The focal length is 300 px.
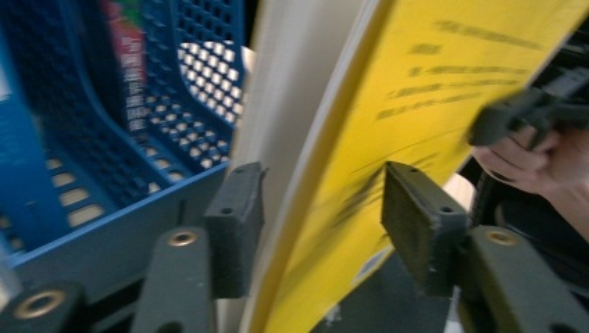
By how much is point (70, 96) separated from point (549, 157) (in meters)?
0.37

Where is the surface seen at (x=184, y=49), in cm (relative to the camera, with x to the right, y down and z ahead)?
(-14.4, -15.2, 38.9)

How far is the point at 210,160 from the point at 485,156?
0.24 meters

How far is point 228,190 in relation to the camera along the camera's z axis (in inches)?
3.20

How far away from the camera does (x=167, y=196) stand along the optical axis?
17.8 centimetres

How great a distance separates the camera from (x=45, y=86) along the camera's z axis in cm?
27.0

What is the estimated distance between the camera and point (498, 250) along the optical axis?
0.191ft

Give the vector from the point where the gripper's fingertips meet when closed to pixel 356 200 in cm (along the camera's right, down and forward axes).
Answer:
(1.5, 0.6, 0.6)

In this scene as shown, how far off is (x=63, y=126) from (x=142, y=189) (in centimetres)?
12.6

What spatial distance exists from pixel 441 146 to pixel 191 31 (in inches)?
13.53

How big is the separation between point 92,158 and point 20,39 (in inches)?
4.95

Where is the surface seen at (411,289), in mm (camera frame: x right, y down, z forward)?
(99, 104, 254)

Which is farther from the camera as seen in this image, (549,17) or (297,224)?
(549,17)

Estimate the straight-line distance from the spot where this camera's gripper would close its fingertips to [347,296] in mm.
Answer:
150

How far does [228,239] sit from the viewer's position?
2.75 inches

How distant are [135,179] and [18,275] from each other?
0.10 m

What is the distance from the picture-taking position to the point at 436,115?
4.81 inches

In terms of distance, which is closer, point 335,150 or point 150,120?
point 335,150

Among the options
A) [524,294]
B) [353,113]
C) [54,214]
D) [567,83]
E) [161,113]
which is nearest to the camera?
[524,294]

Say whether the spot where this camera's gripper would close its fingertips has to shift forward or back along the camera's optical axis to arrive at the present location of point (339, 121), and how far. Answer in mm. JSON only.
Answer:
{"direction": "back", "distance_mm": 33}

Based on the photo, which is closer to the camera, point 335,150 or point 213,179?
point 335,150

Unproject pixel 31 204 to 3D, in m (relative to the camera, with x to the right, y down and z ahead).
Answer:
(-0.167, 0.024, 0.189)

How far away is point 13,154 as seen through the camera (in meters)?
0.17

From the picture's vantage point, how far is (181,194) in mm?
188

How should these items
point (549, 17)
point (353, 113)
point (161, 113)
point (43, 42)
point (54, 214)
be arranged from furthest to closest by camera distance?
point (161, 113) → point (43, 42) → point (54, 214) → point (549, 17) → point (353, 113)

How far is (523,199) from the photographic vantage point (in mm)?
415

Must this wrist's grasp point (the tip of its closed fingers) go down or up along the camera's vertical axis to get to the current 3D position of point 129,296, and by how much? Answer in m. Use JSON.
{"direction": "down", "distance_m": 0.020}
